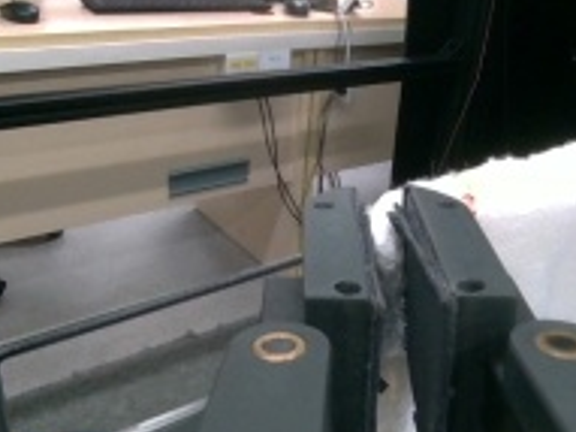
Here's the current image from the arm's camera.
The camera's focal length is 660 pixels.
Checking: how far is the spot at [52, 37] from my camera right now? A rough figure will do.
121 centimeters
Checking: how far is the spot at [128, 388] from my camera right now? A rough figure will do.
145 centimeters
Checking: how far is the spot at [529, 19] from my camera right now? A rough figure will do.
137 centimeters
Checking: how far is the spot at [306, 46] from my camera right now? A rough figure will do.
152 centimeters
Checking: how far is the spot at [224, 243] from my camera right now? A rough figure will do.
204 centimeters
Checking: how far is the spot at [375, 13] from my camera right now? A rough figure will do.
165 centimeters
